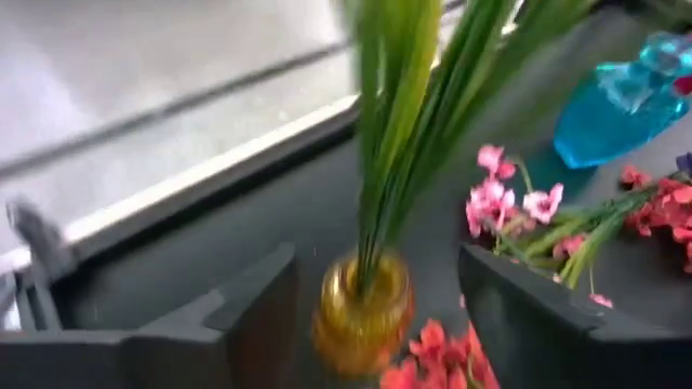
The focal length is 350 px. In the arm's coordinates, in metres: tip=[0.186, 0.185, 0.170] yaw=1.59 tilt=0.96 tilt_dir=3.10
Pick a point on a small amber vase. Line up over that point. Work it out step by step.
Small amber vase: at (362, 313)
Where the gripper would land: (355, 332)
Offset right in the picture ≈ 0.003 m
Offset up in the picture ≈ 0.007 m
Picture right, in the arm's axes = (cos(yaw), sin(yaw)) = (cos(1.59), sin(1.59)) = (-0.019, 1.000)
Picture up, in the arm's axes = (-sin(yaw), cos(yaw)) = (-1.000, -0.019)
Move = offset right * picture right + offset up * picture up = 0.003 * (-0.019, 1.000) + 0.007 * (-1.000, -0.019) = (-0.007, 0.003) m
Goal = tip + move = (0.186, 0.185) + (-0.007, 0.003) = (0.179, 0.188) m
Distance to move = sqrt((-0.007)^2 + 0.003^2) = 0.008 m
Lined up before the move (within 0.02 m)? 0.008 < 0.02, so yes
